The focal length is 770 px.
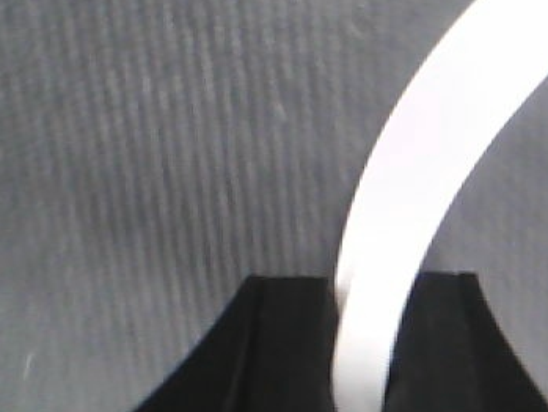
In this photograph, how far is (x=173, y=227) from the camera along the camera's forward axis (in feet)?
0.437

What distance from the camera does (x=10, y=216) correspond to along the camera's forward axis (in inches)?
5.28

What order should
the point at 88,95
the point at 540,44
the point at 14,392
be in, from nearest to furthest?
the point at 540,44 → the point at 88,95 → the point at 14,392

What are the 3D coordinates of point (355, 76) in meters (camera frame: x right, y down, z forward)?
(0.012, -0.020, 0.118)

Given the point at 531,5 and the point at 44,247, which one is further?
the point at 44,247

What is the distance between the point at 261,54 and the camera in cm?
11.7

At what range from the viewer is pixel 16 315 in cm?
14.3

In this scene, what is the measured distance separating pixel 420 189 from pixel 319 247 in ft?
0.091

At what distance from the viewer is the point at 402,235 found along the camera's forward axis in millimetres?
108

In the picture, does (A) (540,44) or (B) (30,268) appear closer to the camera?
(A) (540,44)

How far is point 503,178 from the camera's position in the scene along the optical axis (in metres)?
0.125

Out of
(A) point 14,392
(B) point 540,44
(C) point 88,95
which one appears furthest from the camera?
(A) point 14,392

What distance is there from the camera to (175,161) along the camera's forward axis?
0.127 meters

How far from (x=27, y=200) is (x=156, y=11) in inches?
1.57

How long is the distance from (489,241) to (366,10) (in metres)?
0.045

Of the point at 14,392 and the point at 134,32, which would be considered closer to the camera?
the point at 134,32

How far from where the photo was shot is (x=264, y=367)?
3.73 inches

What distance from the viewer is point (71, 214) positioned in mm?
133

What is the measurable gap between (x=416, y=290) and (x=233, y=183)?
0.038 metres

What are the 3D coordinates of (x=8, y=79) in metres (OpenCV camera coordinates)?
(-0.041, -0.020, 0.123)

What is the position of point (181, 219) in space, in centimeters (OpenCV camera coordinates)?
(-1.5, 0.2, 13.2)

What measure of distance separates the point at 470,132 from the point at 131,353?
0.245 feet
